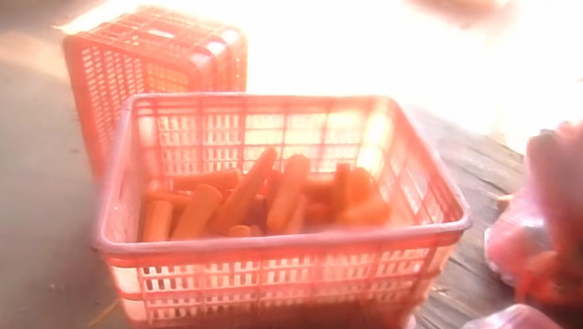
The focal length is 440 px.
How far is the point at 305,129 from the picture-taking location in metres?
0.855

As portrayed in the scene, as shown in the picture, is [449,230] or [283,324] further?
[283,324]

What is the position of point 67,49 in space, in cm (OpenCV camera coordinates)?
(-48.8, -24.9, 93.7)

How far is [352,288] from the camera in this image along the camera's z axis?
2.101ft

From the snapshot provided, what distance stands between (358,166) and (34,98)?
4.166ft

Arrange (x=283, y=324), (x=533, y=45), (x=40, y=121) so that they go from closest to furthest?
(x=283, y=324) < (x=40, y=121) < (x=533, y=45)

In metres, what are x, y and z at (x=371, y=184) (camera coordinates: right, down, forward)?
(0.163, 0.041, 0.923)

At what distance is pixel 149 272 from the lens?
55.7cm

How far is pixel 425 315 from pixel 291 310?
26.7 cm

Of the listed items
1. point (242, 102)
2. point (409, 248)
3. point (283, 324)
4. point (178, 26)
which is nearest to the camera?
point (409, 248)

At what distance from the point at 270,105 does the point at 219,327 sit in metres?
0.387

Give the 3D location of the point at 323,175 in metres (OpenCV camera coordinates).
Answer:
(0.064, 0.024, 0.909)

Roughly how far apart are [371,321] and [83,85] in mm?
807

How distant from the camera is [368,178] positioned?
0.923m

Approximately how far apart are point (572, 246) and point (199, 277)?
562mm

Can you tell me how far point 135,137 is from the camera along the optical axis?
73.9 cm

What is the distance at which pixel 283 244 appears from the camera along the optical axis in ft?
1.854

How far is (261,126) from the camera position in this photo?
0.826 metres

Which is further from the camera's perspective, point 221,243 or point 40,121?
point 40,121

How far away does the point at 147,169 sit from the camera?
81.6 cm

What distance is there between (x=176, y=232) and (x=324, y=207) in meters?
0.269

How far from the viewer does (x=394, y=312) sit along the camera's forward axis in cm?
71.4

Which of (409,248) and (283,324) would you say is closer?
(409,248)
